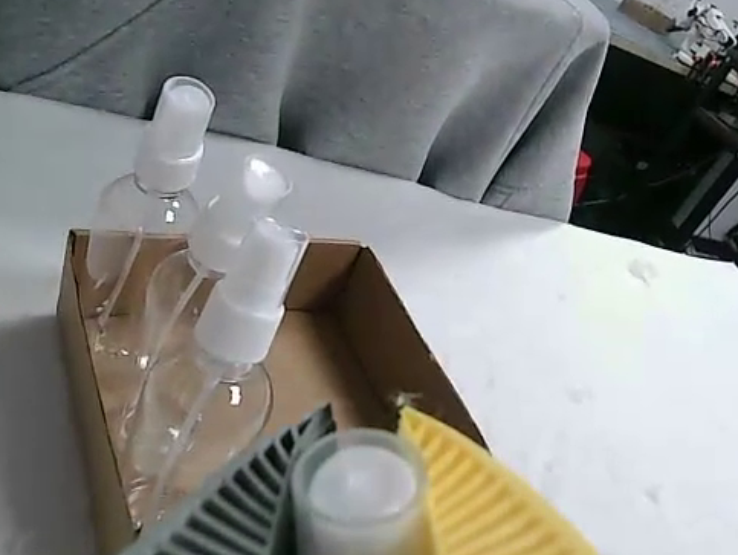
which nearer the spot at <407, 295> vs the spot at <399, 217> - the spot at <407, 295>
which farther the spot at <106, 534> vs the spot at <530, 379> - the spot at <530, 379>
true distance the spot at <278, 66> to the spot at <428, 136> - 13.0 centimeters
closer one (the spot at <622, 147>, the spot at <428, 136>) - the spot at <428, 136>
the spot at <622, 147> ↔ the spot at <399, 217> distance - 172.8 centimeters
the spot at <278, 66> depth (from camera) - 48.7 centimeters
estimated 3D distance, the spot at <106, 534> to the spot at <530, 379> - 26.0 centimeters
